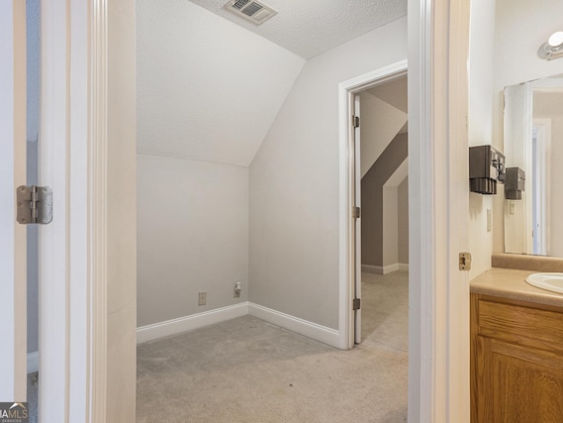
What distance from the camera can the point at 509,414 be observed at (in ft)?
3.86

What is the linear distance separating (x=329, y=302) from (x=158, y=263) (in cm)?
152

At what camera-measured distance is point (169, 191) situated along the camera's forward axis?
2.70 meters

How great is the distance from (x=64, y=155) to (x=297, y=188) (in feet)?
7.12

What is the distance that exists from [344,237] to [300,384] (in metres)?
1.09

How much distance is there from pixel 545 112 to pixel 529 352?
4.16 ft

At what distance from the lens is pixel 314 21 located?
2108mm

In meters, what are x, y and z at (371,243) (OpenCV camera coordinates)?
(1.65, 0.58, 5.44)

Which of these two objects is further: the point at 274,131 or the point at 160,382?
the point at 274,131

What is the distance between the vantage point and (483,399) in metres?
1.23

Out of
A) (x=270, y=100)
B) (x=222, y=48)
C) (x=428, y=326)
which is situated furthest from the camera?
(x=270, y=100)

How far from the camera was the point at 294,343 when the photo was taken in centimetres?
251

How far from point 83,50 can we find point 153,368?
2086 mm

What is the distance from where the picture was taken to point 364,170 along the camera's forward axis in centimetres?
403

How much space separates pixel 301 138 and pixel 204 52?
1.04 metres

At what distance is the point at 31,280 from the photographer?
0.72 metres

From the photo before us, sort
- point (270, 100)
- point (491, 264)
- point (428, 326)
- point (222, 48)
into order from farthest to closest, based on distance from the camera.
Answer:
point (270, 100), point (222, 48), point (491, 264), point (428, 326)

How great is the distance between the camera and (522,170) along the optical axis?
1.67 m

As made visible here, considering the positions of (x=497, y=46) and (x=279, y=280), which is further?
(x=279, y=280)

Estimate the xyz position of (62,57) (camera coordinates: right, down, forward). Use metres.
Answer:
(-0.51, -0.36, 0.69)

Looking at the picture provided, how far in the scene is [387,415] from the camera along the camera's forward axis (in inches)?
62.9

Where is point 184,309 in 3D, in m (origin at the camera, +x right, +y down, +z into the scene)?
(-0.90, 0.91, 2.77)

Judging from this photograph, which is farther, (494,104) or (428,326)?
(494,104)
